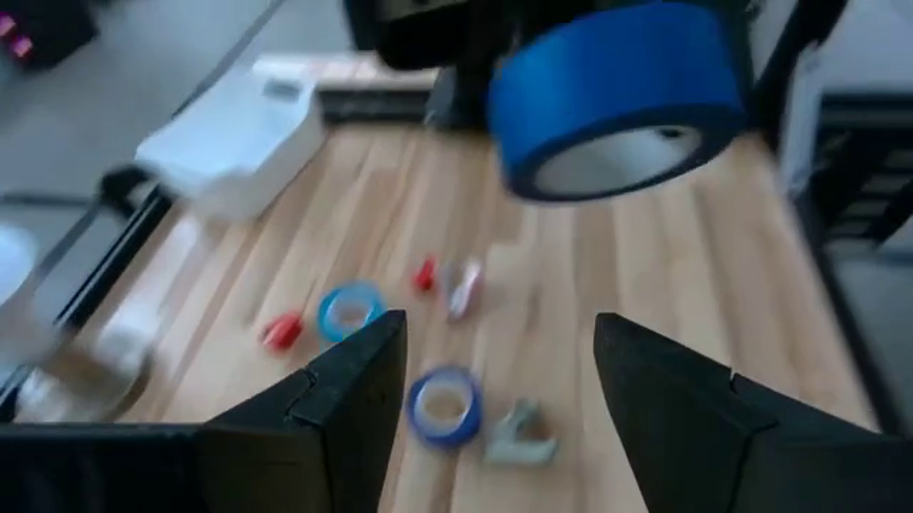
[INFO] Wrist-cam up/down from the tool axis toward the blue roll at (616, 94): up
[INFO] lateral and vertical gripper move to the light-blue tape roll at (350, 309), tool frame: left: 117 millimeters, down: 143 millimeters
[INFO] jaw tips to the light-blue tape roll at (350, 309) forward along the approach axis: 309 millimeters
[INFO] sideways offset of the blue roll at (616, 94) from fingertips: right: 22 millimeters
